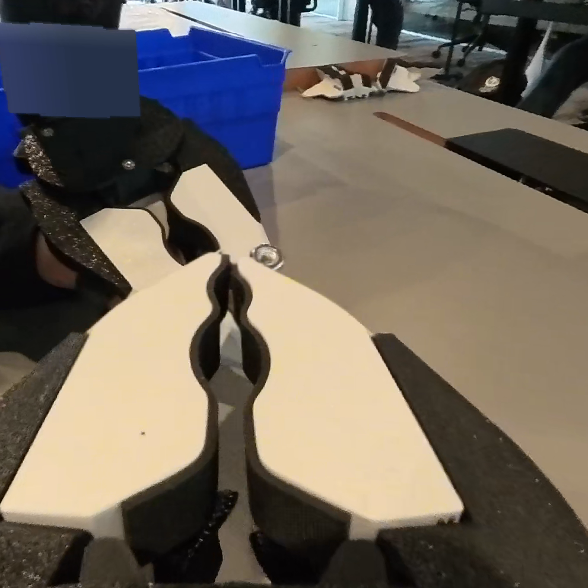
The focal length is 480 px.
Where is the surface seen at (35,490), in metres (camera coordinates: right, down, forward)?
(-0.036, 0.027, 0.061)

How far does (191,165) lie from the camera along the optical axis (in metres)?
0.217

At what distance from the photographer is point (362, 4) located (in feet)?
10.505

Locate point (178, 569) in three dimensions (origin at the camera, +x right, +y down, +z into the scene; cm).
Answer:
(-4.2, 9.7, 16.5)

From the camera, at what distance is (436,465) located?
73 mm

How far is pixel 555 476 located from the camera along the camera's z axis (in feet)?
0.691

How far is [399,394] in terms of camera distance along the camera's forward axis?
0.084 m

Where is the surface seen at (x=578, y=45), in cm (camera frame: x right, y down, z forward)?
(105.6, -94.9, 199.1)

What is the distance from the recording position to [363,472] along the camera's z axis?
0.230 ft

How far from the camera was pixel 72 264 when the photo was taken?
18.7 cm

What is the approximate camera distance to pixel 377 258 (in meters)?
0.344

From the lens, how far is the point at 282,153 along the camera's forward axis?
509 mm
